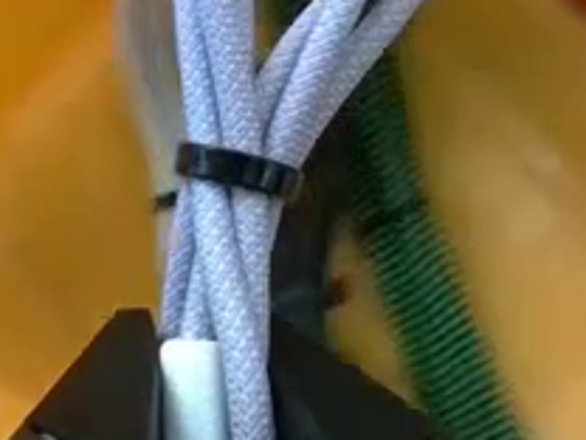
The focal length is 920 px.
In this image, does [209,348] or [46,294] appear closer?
[209,348]

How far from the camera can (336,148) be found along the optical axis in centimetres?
20.5

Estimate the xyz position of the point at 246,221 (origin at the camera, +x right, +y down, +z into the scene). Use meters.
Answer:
(-0.005, 0.000, 0.089)

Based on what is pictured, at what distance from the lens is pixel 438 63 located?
21.2 cm

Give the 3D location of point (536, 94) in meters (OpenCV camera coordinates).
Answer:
(0.050, -0.026, 0.200)

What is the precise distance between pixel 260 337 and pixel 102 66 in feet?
0.472

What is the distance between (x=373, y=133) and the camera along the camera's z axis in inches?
8.00

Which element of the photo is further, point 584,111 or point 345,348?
point 345,348

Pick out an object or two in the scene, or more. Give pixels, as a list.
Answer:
- green cable (404, 263)
- coiled grey cable (291, 55)

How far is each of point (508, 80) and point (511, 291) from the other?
0.047 meters

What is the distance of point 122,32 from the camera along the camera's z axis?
211mm

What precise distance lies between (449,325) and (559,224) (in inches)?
1.33

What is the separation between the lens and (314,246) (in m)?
0.204

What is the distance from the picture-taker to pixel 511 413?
0.696 feet

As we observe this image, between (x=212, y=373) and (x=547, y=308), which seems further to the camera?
(x=547, y=308)

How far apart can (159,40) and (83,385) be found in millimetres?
139

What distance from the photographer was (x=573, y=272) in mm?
213

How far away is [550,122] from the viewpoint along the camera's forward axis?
0.205 meters
